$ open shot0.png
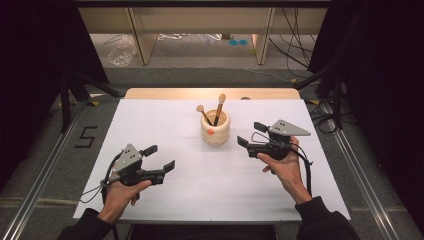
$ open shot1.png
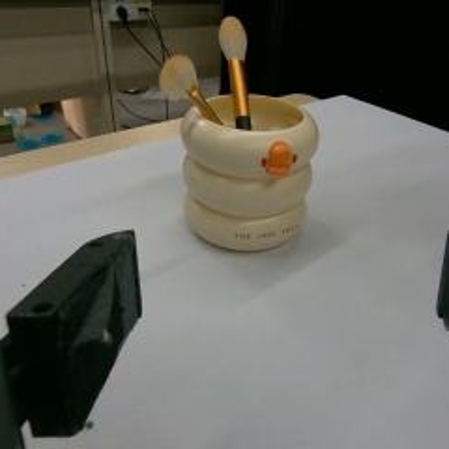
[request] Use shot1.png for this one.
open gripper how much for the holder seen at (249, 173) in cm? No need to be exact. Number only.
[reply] 10
